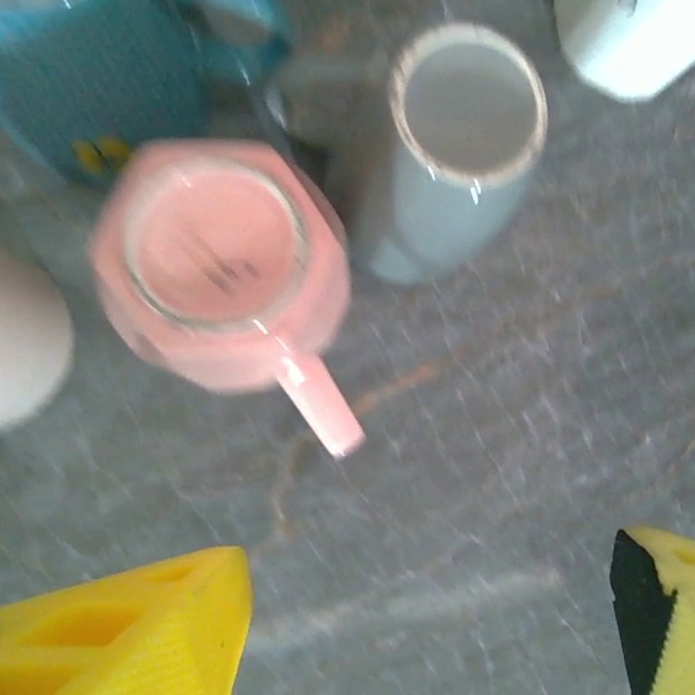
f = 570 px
### If the grey mug located at (x=451, y=146) were shoved straight toward the pink mug located at (x=219, y=268), which way would it slide in the camera's view, left or right?
Left

### If the arm was aimed at the grey mug located at (x=451, y=146) but stopped at the pink mug located at (x=219, y=268), on which side of its target did it miss, left or right?
Left

